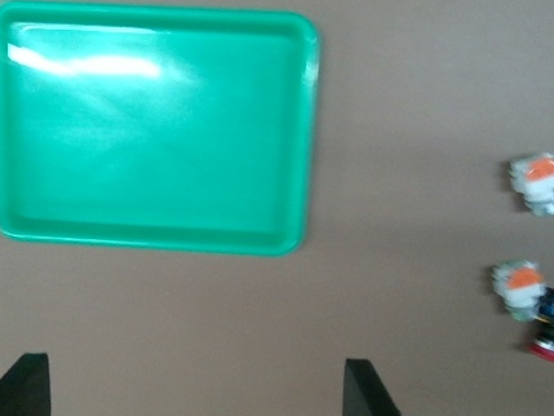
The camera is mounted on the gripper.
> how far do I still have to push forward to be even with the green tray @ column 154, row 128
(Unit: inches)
15.3 in along the approach axis.
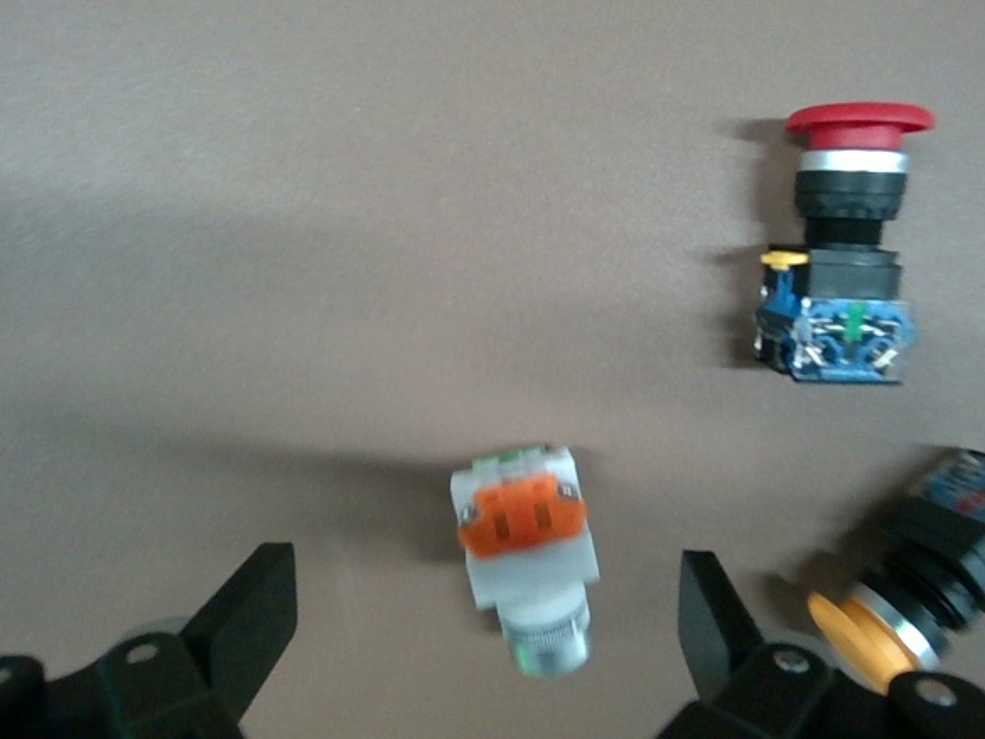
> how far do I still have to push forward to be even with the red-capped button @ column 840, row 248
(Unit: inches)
1.0 in along the approach axis.
